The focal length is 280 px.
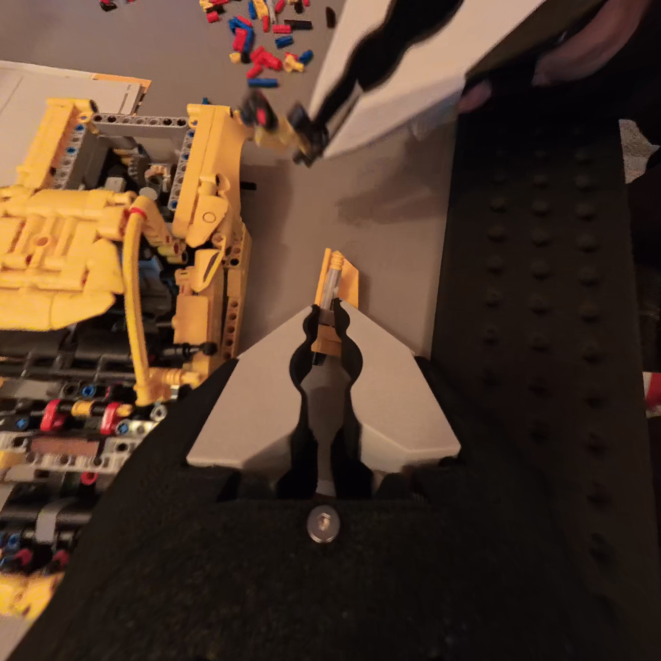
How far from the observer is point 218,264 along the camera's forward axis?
0.495 ft

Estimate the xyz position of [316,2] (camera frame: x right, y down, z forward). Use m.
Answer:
(-0.013, -0.304, 0.257)

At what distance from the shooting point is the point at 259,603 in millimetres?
41

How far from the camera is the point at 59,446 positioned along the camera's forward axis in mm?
122

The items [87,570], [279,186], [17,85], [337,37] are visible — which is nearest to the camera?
[87,570]

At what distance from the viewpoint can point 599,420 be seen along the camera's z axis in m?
0.132

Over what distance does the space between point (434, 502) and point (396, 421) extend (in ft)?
0.066

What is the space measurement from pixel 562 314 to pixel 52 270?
23.7cm

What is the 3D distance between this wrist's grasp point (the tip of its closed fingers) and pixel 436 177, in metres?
0.135

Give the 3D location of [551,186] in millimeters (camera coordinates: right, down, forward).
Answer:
(137, -89, 172)

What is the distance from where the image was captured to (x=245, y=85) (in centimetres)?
22.8

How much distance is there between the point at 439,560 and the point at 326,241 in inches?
6.89

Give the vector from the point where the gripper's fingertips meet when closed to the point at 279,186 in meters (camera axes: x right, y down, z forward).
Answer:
(-0.037, -0.090, 0.048)

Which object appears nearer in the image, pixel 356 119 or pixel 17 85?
pixel 356 119

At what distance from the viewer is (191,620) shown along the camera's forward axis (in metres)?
0.039

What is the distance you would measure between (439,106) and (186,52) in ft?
0.821

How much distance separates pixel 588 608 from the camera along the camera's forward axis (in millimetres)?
44

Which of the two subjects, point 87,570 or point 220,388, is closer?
point 87,570

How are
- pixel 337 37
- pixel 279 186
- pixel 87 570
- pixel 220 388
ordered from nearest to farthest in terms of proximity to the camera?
1. pixel 87 570
2. pixel 220 388
3. pixel 337 37
4. pixel 279 186

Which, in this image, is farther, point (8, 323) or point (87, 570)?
point (8, 323)

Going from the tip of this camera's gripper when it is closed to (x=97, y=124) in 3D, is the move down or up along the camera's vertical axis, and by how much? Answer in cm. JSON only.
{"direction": "up", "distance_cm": 10.4}

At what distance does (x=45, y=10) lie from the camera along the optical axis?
25.1cm

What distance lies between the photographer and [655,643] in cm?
10.8

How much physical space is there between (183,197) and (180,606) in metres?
0.156

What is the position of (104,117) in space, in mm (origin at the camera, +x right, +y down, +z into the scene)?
(-131, -123, 160)

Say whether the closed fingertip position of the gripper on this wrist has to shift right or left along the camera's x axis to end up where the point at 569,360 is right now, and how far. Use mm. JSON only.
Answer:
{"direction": "right", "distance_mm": 122}

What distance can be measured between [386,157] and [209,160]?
5.11 inches
